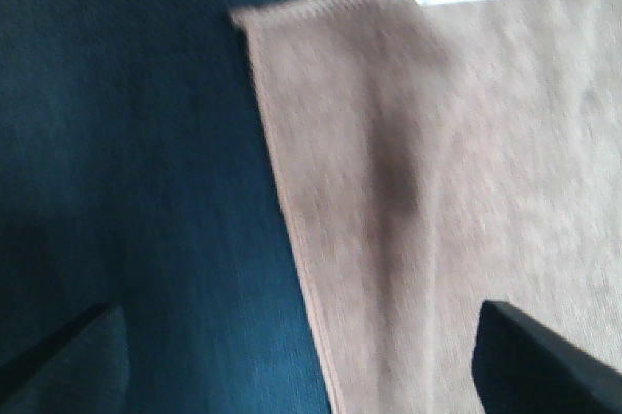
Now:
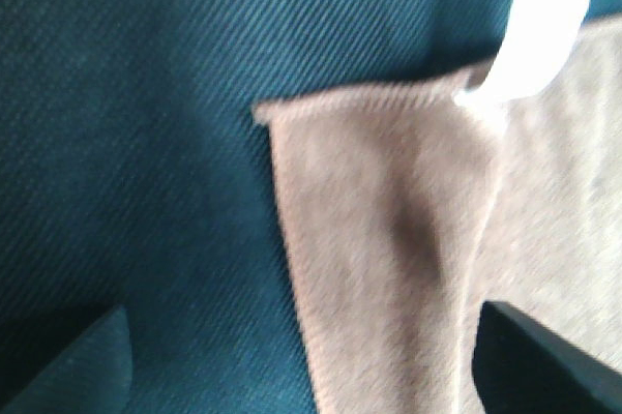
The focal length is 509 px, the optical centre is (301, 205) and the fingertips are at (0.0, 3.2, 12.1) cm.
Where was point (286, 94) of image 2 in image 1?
out of view
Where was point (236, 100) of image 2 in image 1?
[216, 4]
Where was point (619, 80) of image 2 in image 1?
out of view
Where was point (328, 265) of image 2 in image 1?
[311, 171]
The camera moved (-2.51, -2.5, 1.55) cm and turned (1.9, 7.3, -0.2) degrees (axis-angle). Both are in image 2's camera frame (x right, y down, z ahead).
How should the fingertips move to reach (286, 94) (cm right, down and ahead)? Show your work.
Match in image 1: out of view, so can't triangulate
Depth: about 12.6 cm
Right of the camera = (x - centre x) * depth / focal length = (286 - 301) * 12.6 / 509 = -0.4 cm
Down from the camera = (y - centre y) * depth / focal length = (94 - 205) * 12.6 / 509 = -2.7 cm
From the fingertips = (right, down, depth) - fingertips = (-0.4, -2.7, 12.6) - (0.0, 3.2, 12.1) = (-0.4, -5.9, 0.5) cm
Between the fingers? no
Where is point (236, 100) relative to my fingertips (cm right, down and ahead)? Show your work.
Match in image 1: (216, 4)
Lens distortion: small
Corrected for the turn = (216, 4) rotated by (-1.9, -7.3, 0.2) degrees = (150, 17)
Disparity in x = 150 - 236 = -86 px
Pixels from centre = 150 - 301 = -151 px
Depth = (focal length * move right - pixels from centre * move ahead) / disparity = (509 * (-2.51) - (-151) * 1.55) / (-86) = (-1277.59 - (-234.05)) / (-86) = -1043.54 / (-86) = 12.1 cm
Right of the camera = (x - centre x) * depth / focal length = (236 - 301) * 12.1 / 509 = -1.5 cm
Down from the camera = (y - centre y) * depth / focal length = (100 - 205) * 12.1 / 509 = -2.5 cm
From the fingertips = (right, down, depth) - fingertips = (-1.5, -2.5, 12.1) - (0.0, 3.2, 12.1) = (-1.5, -5.7, 0.0) cm
Between the fingers? no
